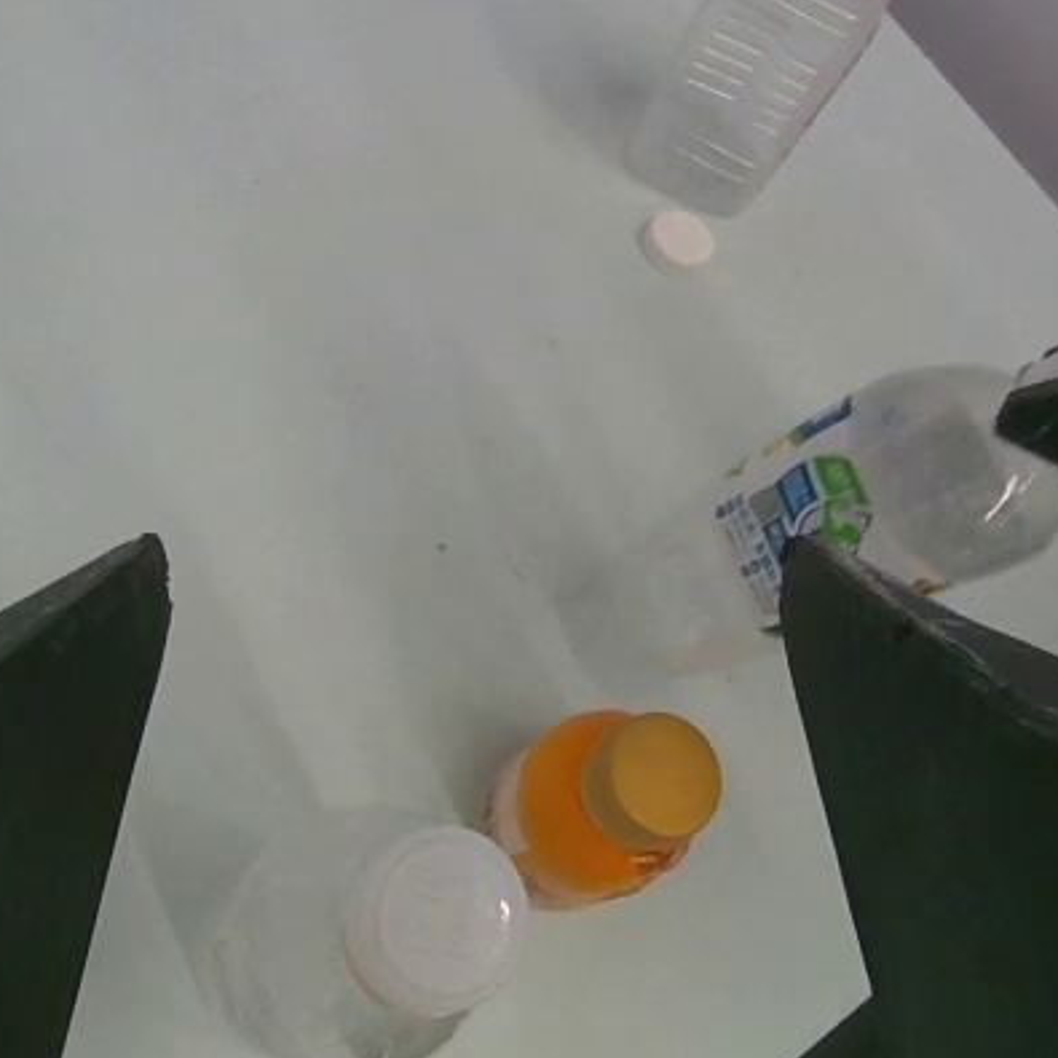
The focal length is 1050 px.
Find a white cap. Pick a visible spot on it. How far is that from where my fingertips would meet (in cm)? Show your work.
Where the fingertips would meet: at (470, 558), depth ≈ 14.9 cm
White cap: at (435, 922), depth ≈ 19.5 cm
Ahead = object depth - fingertip depth = 19.5 - 14.9 = 4.6 cm
Right of the fingertips ≈ -0.7 cm
Down from the fingertips ≈ 7.4 cm
Distance = sqrt(ahead^2 + right^2 + down^2) = sqrt(4.6^2 + (-0.7)^2 + 7.4^2) = 8.7 cm
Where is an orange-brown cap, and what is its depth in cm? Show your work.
Pixel: (654, 780)
Opposite edges: (603, 830), (699, 734)
Span in pixels = sqrt((699 - 603)^2 + (830 - 734)^2) = 136 px
Real span ≈ 4.4 cm
Depth = focal length * real span / span in pixels = 1050 * 4.4 / 136 = 34.0 cm
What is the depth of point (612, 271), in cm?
58.0
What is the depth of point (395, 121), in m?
0.590
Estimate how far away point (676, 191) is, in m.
0.618
